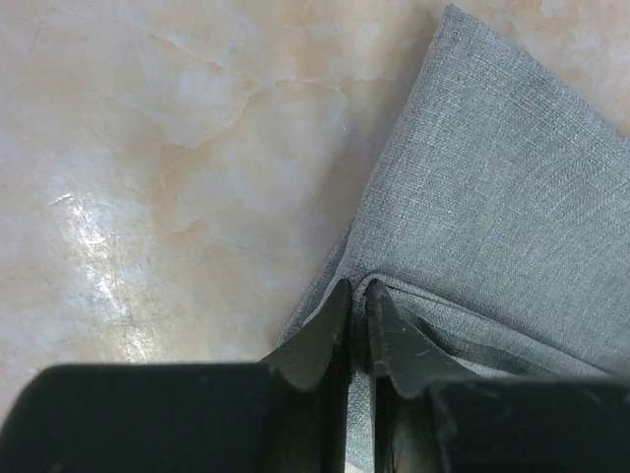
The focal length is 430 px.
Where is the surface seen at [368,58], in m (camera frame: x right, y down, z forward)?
(0.019, -0.063, 0.150)

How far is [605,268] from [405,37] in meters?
0.140

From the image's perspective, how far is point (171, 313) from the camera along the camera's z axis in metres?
0.171

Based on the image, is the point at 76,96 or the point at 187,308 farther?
the point at 187,308

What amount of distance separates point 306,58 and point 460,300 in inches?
4.52

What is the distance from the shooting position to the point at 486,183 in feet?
0.538

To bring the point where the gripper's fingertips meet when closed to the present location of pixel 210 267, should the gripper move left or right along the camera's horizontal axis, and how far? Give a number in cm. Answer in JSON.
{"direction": "left", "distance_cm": 5.5}

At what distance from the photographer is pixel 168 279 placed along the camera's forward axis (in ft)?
0.545

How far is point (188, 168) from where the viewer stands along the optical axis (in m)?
0.155

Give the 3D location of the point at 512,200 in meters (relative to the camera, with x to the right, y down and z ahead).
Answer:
(0.082, -0.015, 0.168)

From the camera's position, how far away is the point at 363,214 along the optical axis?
0.163 metres

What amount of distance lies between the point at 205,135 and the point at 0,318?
3.88 inches

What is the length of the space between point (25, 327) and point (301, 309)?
0.328 feet

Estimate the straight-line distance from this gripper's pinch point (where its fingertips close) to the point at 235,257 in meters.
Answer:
0.051

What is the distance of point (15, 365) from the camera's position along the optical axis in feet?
0.553

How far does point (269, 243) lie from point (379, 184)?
48mm

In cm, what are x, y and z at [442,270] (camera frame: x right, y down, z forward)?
(5.3, 1.4, 17.3)

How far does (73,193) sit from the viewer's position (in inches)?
6.01

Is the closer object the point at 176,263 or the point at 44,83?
the point at 44,83

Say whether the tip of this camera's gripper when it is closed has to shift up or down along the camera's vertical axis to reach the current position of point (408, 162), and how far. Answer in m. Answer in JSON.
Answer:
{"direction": "up", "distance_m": 0.047}

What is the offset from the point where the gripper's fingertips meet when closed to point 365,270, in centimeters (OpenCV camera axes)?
(0.4, -0.6, 1.9)

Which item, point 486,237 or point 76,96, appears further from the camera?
point 486,237

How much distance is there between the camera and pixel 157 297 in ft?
0.550

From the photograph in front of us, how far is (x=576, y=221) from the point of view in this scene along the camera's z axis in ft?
0.574

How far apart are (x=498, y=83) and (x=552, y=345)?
0.417 ft
